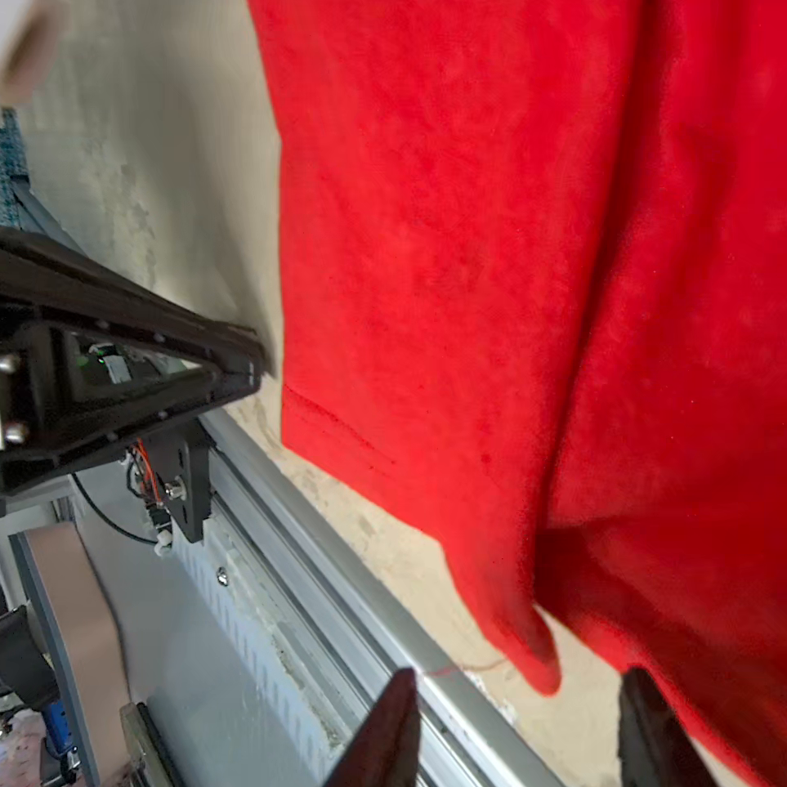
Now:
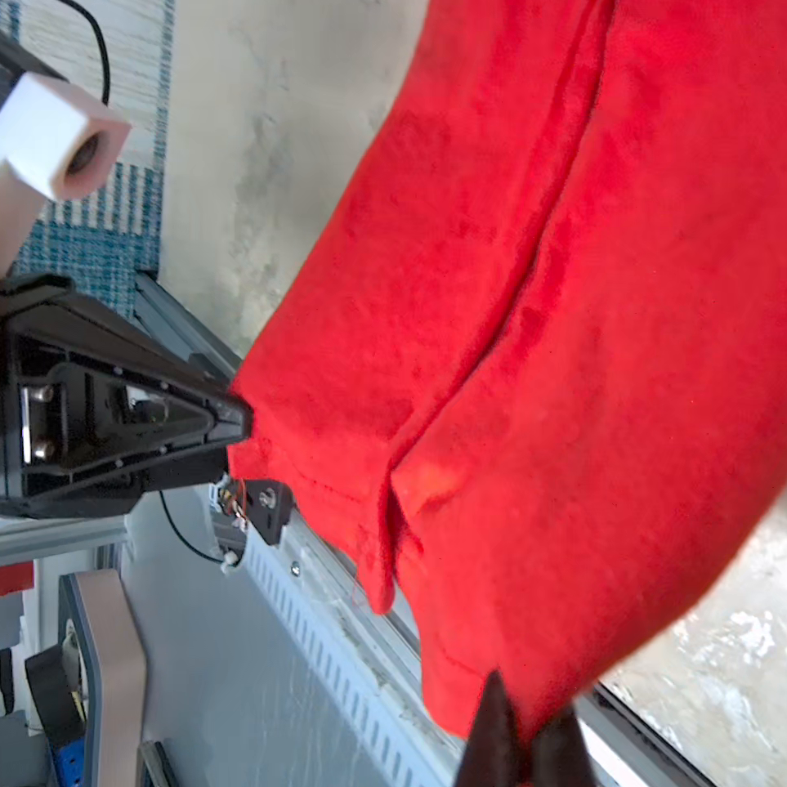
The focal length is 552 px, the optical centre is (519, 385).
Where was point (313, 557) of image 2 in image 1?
[242, 565]
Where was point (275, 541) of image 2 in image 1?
[196, 537]
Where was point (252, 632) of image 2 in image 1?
[197, 627]
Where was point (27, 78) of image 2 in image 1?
moved
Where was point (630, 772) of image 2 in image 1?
out of view
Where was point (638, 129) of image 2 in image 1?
out of view
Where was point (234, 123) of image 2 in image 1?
out of view
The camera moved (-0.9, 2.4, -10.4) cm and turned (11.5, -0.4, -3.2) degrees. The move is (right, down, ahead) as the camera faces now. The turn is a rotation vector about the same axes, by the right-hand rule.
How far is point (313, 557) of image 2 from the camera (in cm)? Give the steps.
Match in image 1: (242, 565)
Lens distortion: small, but non-square pixels can throw off triangulation
Depth by eye ≈ 35.8 cm
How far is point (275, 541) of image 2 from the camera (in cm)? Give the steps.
Match in image 1: (196, 537)
Lens distortion: small, but non-square pixels can throw off triangulation
Depth by eye ≈ 38.0 cm
